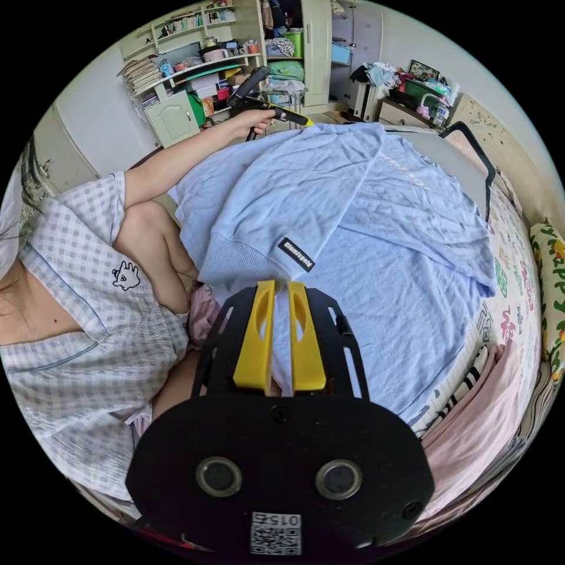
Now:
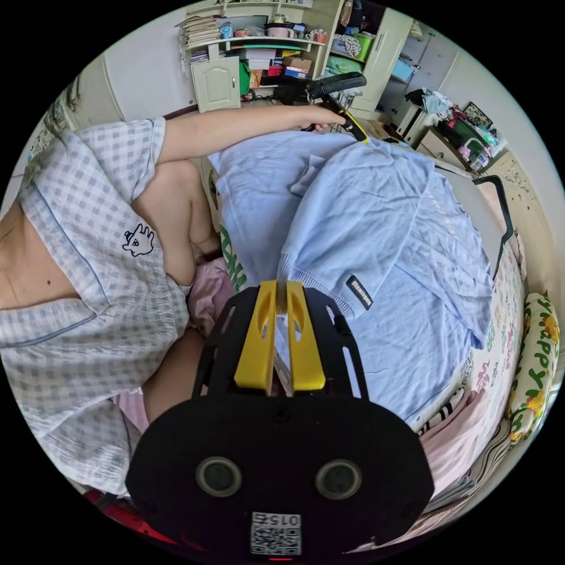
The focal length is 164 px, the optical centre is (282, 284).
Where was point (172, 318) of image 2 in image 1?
[168, 341]
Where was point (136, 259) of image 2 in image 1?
[127, 293]
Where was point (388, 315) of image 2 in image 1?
[355, 285]
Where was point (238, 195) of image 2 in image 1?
[189, 217]
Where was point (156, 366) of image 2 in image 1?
[159, 386]
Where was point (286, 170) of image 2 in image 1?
[227, 182]
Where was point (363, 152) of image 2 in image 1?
[301, 138]
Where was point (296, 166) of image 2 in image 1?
[236, 174]
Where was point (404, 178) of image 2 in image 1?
[351, 148]
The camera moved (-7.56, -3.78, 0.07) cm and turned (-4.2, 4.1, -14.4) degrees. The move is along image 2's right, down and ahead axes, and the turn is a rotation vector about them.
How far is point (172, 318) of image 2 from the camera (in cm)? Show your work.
In image 1: (168, 341)
Lens distortion: too large to triangulate
Depth by eye ≈ 31.6 cm
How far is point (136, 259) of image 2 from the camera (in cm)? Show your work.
In image 1: (127, 293)
Lens distortion: too large to triangulate
Depth by eye ≈ 21.1 cm
